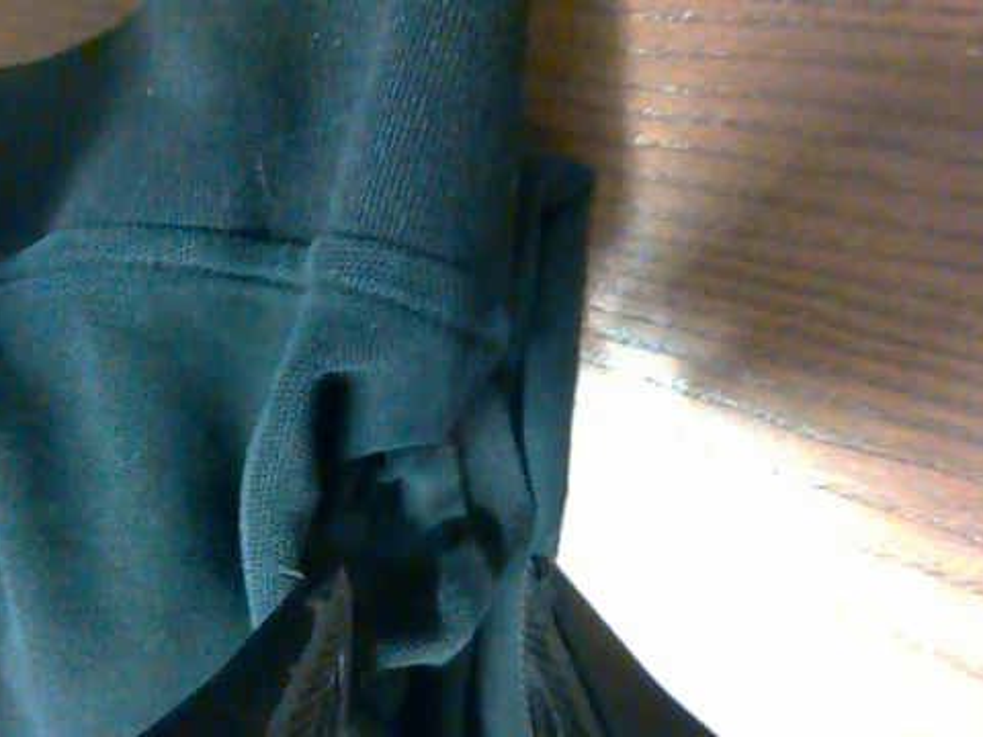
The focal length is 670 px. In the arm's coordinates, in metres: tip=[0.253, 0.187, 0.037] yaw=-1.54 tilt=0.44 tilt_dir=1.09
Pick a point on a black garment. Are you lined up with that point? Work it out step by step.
Black garment: at (203, 256)
Spot straight below the gripper: (480, 548)
Offset right in the image: about -0.051 m
Offset up in the image: about 0.048 m
Image right, in the arm's axes = (cos(yaw), sin(yaw)) = (cos(-1.54), sin(-1.54)) = (0.031, -1.000)
Image up, in the arm's axes = (-sin(yaw), cos(yaw)) = (1.000, 0.031)
Move = offset right * image right + offset up * image up = -0.051 * (0.031, -1.000) + 0.048 * (1.000, 0.031) = (0.046, 0.052) m
Goal = tip + move = (0.253, 0.187) + (0.046, 0.052) = (0.299, 0.239) m
Length of the move = sqrt(0.046^2 + 0.052^2) = 0.069 m
Lined up (within 0.02 m)? 0.069 >= 0.02, so no
